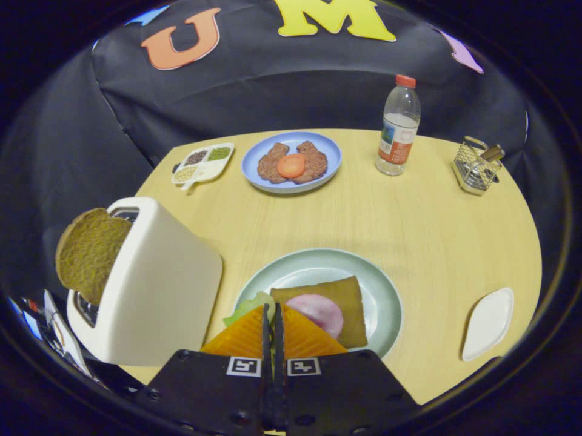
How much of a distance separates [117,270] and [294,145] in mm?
441

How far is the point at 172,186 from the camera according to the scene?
43.0 cm

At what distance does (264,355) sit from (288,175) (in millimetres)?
333

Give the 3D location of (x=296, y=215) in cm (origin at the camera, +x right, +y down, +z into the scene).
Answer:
(1.0, -0.5, 32.3)

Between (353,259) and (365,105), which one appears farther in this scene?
(365,105)

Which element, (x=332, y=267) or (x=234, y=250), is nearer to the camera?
(x=332, y=267)

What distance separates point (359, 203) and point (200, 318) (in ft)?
1.034

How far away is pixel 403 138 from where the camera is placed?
0.874 ft

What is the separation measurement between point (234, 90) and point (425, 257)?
709 millimetres

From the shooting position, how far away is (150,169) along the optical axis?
0.704 meters

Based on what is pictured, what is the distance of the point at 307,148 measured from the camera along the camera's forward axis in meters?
0.408

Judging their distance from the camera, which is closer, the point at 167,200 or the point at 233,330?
the point at 233,330

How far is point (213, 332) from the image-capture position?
8.34 inches

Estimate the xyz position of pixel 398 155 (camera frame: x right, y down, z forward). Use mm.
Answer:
(199, -131, 303)

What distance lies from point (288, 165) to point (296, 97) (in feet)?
1.138

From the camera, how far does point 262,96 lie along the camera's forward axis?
0.505m

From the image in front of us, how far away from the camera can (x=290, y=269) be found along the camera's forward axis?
9.76 inches

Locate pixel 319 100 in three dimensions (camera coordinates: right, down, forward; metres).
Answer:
(0.097, -0.426, 0.506)

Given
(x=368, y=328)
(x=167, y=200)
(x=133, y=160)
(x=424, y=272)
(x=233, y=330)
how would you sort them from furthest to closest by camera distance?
(x=133, y=160) > (x=167, y=200) > (x=424, y=272) > (x=368, y=328) > (x=233, y=330)

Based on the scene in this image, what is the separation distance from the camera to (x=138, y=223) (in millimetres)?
136

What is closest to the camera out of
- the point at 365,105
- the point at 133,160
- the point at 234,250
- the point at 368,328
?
the point at 368,328

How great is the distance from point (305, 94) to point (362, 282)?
603mm

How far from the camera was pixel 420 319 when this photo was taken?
18.1 cm
